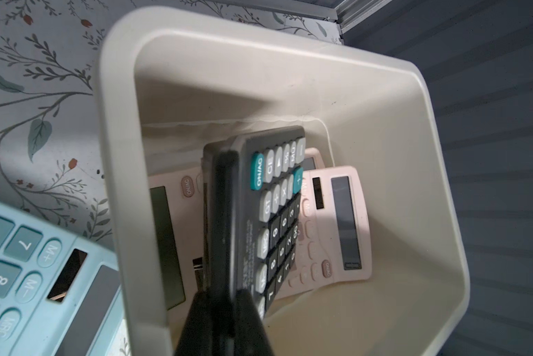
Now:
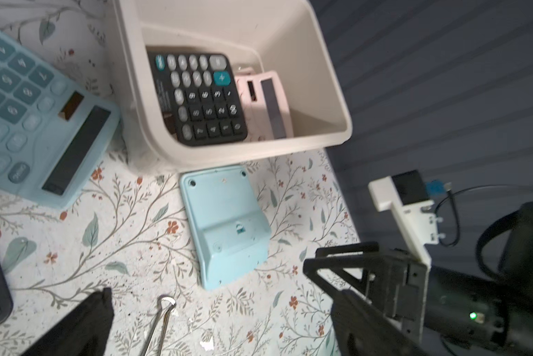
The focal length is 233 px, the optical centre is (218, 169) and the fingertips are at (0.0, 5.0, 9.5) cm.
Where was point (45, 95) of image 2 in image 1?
[27, 273]
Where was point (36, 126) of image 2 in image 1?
[12, 329]
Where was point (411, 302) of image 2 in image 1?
out of view
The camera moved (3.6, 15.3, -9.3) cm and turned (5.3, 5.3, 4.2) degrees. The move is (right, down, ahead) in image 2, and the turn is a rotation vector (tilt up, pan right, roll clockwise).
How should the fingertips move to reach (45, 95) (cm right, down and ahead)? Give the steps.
Match in image 1: (27, 273)
Lens distortion: small
With the camera's turn undone = (27, 273) rotated by (-5.3, -5.3, -4.2) degrees = (-14, 328)
Disparity in y = 328 − 95 = 233 px
Pixels from centre = 328 − 169 = 159 px
Depth = (focal length × move down − pixels from centre × move ahead) ÷ disparity = (233 × 15.3 − 159 × (-9.3)) ÷ 233 = (3564.9 − (-1478.7)) ÷ 233 = 5043.6 ÷ 233 = 21.6 cm
Right of the camera ≈ -16.2 cm
Down from the camera ≈ -6.5 cm
Offset = (right, down, depth) − fingertips = (-16.2, -6.5, 21.6) − (0.0, 5.0, 9.5) = (-16.2, -11.5, 12.1) cm
Between the fingers? no
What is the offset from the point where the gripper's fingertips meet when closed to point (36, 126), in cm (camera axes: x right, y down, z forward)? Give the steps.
Match in image 1: (12, 329)
Lens distortion: small
With the camera's turn undone = (12, 329) rotated by (-5.3, -5.3, -4.2) degrees = (-34, 400)
Disparity in y = 400 − 126 = 274 px
Pixels from centre = 400 − 169 = 231 px
Depth = (focal length × move down − pixels from centre × move ahead) ÷ disparity = (233 × 15.3 − 231 × (-9.3)) ÷ 274 = (3564.9 − (-2148.3)) ÷ 274 = 5713.2 ÷ 274 = 20.9 cm
Right of the camera ≈ -16.4 cm
Down from the camera ≈ -3.6 cm
Offset = (right, down, depth) − fingertips = (-16.4, -3.6, 20.9) − (0.0, 5.0, 9.5) = (-16.4, -8.6, 11.4) cm
Between the fingers? no
